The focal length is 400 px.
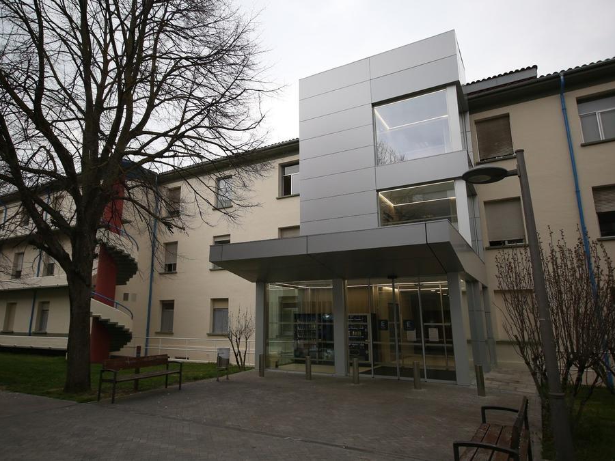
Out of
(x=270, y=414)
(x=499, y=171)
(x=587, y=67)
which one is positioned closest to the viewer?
(x=499, y=171)

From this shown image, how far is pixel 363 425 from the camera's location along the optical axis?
733cm

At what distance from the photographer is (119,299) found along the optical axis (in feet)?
65.4

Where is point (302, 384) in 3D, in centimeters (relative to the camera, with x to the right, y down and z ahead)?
(-18, 444, 1161)

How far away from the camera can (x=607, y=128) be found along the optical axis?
14608mm

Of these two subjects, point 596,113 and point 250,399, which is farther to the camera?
point 596,113

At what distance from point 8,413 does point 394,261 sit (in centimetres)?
934

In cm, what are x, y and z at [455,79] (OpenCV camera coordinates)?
(466, -481, 1323)

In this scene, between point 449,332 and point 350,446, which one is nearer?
point 350,446

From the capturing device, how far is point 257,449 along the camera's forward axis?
5804mm

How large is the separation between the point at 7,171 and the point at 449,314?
12.1 meters

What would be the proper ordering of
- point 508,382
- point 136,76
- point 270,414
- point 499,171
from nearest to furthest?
1. point 499,171
2. point 270,414
3. point 136,76
4. point 508,382

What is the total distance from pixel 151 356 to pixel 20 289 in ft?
52.2

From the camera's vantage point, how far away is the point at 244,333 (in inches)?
700

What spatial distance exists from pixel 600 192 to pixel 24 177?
17213 millimetres

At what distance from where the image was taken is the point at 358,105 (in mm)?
14713

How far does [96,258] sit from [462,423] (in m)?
16.5

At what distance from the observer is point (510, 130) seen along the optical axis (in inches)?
624

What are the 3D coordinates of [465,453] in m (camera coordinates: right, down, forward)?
(1.78, 2.54, 4.74)

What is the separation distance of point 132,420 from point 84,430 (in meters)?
0.95

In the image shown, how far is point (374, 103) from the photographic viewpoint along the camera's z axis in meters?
14.5

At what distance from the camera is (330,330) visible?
14060 millimetres

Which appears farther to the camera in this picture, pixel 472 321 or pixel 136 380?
pixel 472 321
